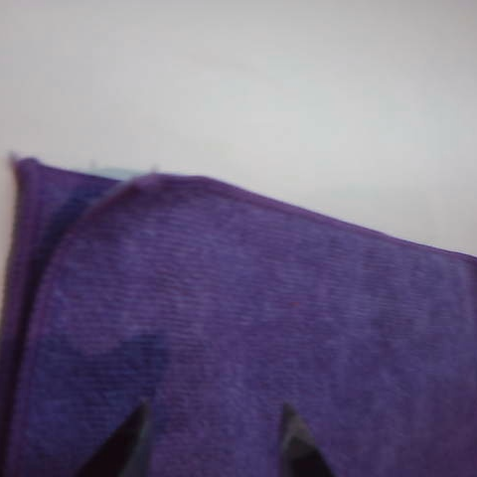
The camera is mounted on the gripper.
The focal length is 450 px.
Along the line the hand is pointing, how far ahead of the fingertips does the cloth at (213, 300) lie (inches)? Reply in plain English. Depth-wise, along the approach, the cloth at (213, 300) lies in front of the fingers by 2.6 in.
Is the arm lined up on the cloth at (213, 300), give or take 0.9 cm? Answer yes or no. no
